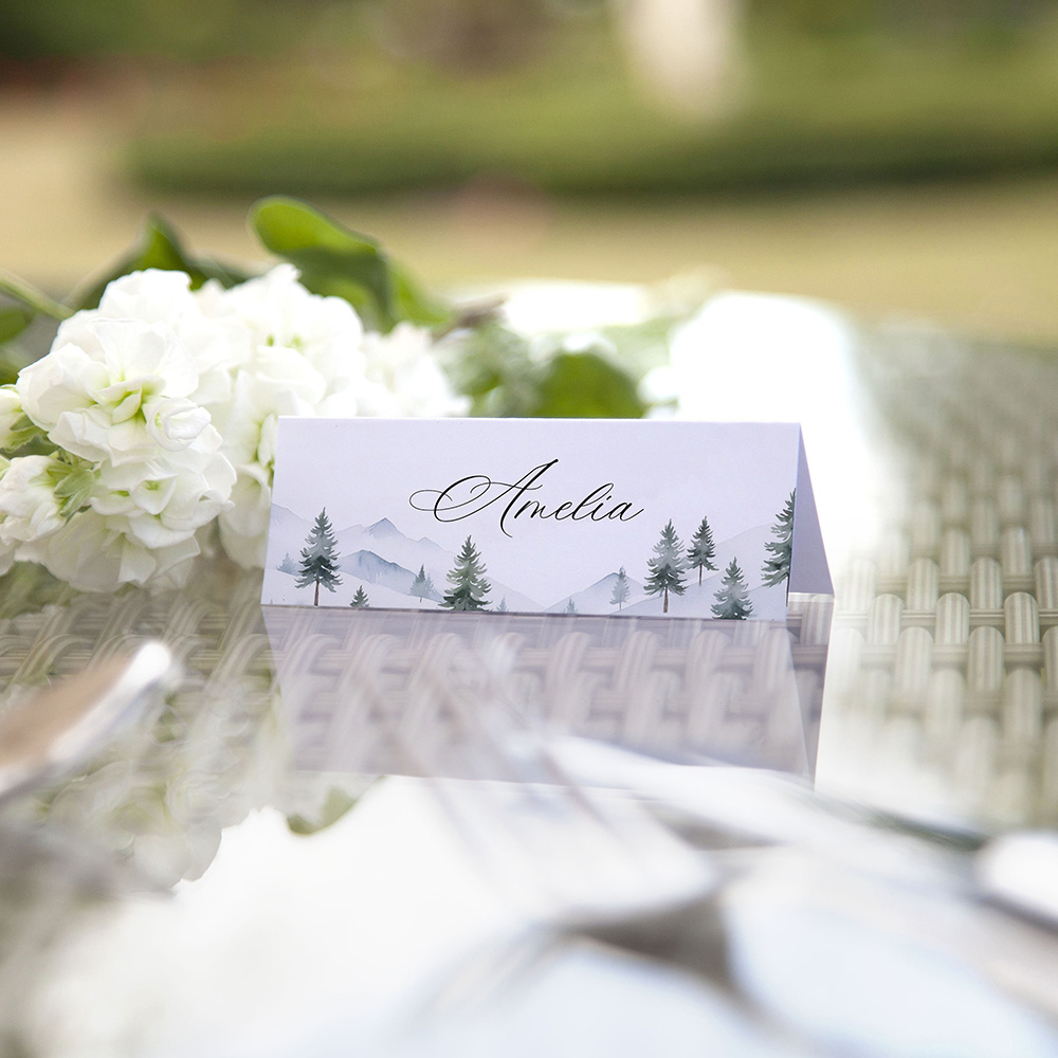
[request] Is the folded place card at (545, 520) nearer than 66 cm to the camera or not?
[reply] Yes.
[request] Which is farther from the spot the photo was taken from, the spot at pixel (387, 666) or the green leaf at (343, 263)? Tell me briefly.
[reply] The green leaf at (343, 263), I'd say.
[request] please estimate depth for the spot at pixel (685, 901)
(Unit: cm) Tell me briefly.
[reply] 20.3 cm from the camera.
